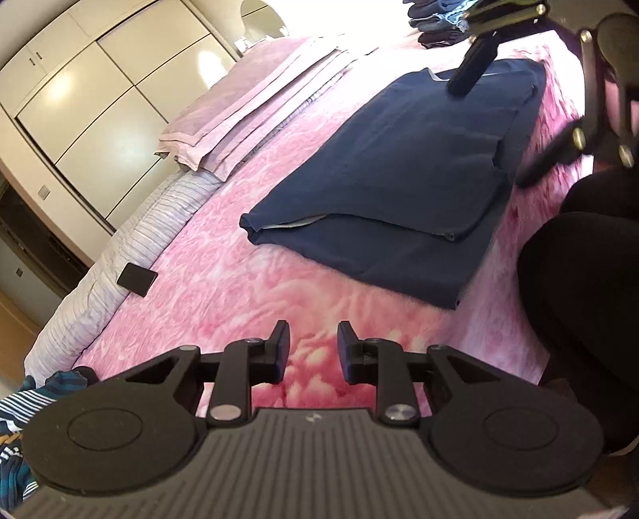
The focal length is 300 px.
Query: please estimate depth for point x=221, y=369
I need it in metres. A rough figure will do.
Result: Around 0.08 m.
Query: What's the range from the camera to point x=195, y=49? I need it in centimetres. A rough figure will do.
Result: I'd estimate 204 cm.
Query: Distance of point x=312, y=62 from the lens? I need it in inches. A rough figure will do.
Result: Close to 36 in.
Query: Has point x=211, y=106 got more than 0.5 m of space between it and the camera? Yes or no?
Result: Yes
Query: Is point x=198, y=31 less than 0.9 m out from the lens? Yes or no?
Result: No
